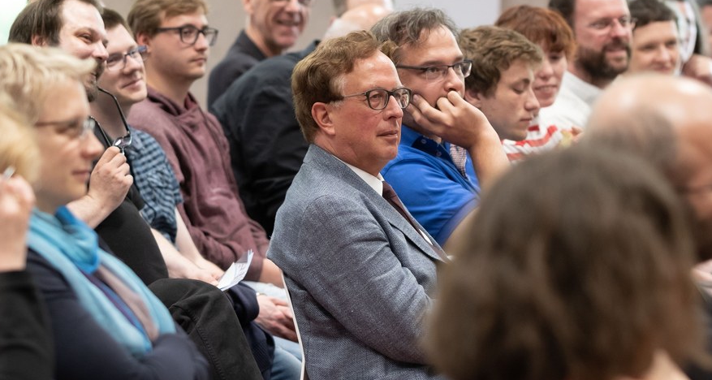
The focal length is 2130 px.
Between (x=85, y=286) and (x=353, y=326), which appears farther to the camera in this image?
(x=353, y=326)

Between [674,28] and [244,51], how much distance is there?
1.91 metres

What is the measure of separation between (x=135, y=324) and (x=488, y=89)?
121 inches

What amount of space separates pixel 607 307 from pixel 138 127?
4.78 m

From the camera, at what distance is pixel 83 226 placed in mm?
3551

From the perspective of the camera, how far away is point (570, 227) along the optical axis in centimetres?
215

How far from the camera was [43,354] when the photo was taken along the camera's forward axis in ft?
9.49

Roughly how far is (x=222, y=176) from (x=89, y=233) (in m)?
3.67

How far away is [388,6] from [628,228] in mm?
8803

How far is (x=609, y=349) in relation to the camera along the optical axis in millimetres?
2162

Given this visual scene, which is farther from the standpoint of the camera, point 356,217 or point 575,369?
point 356,217

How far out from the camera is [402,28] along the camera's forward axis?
5808 millimetres

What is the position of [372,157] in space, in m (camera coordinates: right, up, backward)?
(0.04, 0.08, -4.94)

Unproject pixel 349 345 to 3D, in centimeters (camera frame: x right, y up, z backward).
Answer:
(-1, -33, -458)

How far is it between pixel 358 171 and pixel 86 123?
57.4 inches

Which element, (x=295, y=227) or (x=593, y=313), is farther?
(x=295, y=227)

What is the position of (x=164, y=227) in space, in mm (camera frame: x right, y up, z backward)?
(-552, -109, -6142)

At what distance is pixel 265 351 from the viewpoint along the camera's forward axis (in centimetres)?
552

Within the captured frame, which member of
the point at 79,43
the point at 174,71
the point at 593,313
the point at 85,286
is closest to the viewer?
the point at 593,313

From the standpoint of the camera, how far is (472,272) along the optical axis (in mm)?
2216

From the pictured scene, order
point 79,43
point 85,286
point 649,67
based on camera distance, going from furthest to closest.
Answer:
point 649,67
point 79,43
point 85,286

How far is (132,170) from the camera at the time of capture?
600 centimetres

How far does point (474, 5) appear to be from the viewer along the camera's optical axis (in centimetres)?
1250
